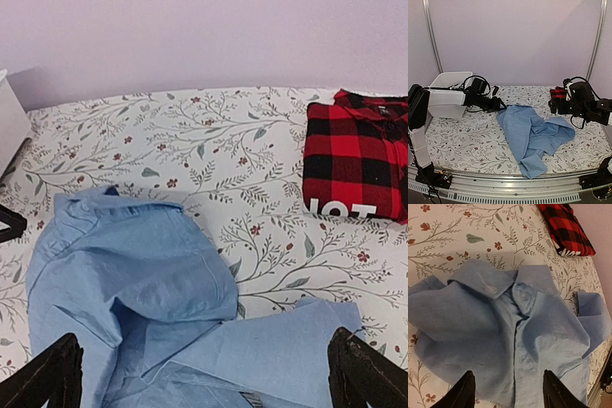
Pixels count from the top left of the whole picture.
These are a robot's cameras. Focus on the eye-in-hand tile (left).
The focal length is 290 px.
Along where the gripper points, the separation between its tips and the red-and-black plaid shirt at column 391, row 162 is 9.4in.
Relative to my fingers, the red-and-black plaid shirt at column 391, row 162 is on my right.
